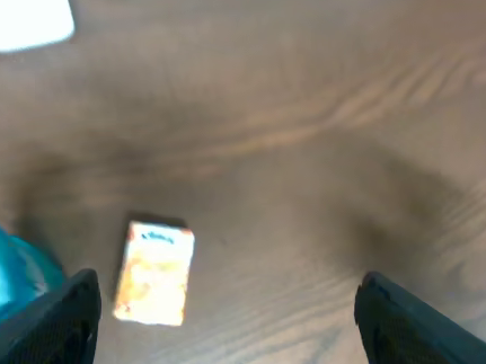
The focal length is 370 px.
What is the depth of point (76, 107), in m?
0.36
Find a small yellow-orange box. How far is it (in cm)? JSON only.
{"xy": [155, 272], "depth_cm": 28.6}
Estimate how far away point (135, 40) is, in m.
0.41
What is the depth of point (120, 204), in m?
0.33
